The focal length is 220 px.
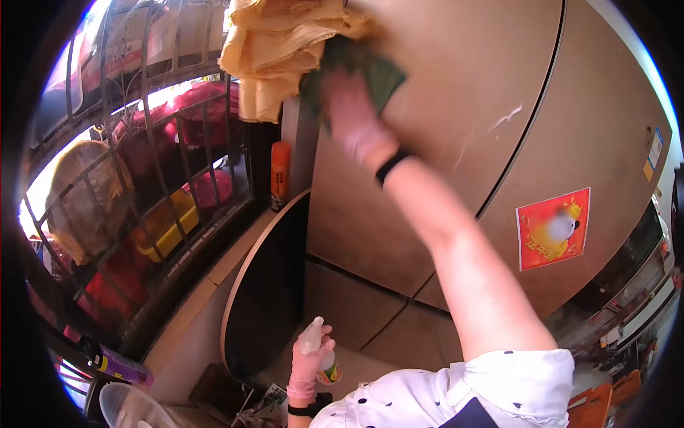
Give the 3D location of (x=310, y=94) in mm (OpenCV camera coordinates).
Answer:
(-89, -244, 384)

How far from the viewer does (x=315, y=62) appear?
9.96 inches

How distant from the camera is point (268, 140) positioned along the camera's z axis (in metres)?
0.666

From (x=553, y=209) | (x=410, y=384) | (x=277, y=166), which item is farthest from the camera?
(x=277, y=166)

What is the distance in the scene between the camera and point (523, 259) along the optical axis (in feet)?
1.410

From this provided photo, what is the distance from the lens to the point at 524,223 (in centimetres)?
38.1

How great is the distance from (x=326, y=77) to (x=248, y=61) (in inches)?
6.35

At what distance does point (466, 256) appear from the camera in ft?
0.760

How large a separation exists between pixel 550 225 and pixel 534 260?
0.114 metres

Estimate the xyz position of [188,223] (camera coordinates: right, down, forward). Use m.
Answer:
(-0.559, 0.019, 0.582)

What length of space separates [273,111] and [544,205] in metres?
0.568

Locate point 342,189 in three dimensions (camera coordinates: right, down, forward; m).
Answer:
(-0.031, -0.069, 0.539)

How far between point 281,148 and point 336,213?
0.286 metres

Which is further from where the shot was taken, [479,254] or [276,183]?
[276,183]

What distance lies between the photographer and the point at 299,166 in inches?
29.74

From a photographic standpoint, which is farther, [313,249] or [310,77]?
[313,249]

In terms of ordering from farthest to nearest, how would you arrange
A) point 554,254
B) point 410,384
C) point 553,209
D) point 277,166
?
point 277,166 > point 554,254 > point 553,209 > point 410,384

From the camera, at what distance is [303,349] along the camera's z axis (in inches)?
14.67

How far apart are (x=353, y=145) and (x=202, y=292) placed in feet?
1.908

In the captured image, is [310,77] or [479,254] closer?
[479,254]

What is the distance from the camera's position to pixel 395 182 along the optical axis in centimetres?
31.1

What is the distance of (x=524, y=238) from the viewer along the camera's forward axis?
40.2 cm

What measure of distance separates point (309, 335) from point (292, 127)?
2.079 ft
